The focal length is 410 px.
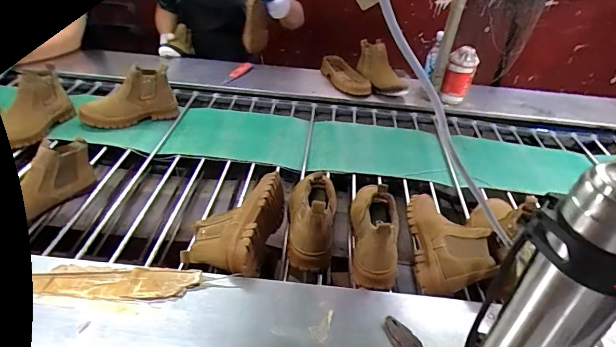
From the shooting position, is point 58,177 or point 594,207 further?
point 58,177

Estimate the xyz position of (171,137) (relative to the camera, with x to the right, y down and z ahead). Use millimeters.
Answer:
(-412, -109, 1247)

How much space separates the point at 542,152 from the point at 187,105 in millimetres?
1268

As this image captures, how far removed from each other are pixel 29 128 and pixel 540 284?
1.250 meters

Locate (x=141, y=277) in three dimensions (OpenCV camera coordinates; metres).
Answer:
(-0.309, 0.192, 0.765)

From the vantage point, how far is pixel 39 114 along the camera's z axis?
45.90 inches

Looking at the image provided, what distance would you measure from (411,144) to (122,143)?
846 mm

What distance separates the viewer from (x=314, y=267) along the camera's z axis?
0.855m

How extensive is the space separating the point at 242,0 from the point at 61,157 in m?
0.762

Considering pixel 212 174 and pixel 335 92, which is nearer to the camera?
pixel 335 92

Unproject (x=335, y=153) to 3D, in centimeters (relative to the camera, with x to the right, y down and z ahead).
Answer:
(8.0, -5.9, 121.0)

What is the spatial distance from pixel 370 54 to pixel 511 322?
1.196 metres

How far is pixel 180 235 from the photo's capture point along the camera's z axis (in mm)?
1394

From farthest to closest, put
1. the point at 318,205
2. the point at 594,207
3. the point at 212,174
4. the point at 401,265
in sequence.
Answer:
the point at 212,174 > the point at 401,265 > the point at 318,205 > the point at 594,207

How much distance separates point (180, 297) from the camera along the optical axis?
74.0 cm

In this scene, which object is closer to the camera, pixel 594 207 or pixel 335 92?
pixel 594 207

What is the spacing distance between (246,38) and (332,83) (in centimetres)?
38.0

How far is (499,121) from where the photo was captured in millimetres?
1555

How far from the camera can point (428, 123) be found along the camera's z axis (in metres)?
1.515

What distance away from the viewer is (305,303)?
75.3 cm

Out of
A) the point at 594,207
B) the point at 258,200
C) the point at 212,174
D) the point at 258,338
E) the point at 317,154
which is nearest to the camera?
the point at 594,207

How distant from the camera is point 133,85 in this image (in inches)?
48.17

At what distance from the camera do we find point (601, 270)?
44.3 cm
